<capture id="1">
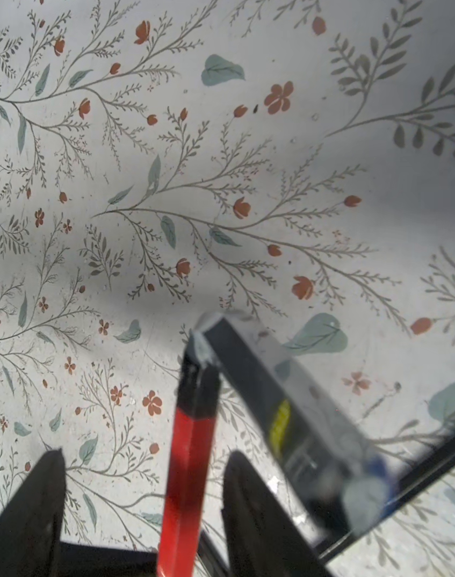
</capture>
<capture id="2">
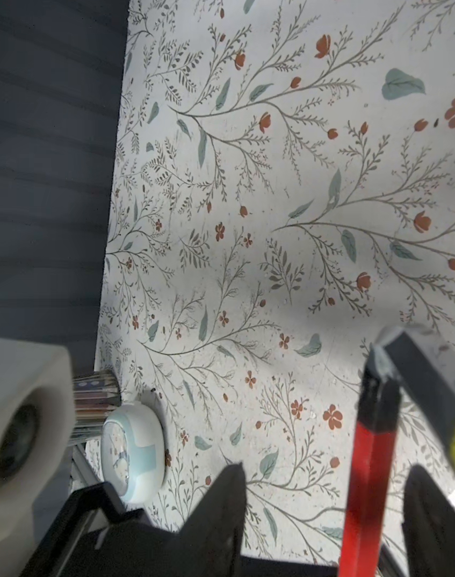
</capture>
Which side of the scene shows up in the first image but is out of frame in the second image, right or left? right
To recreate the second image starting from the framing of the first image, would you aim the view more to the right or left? left
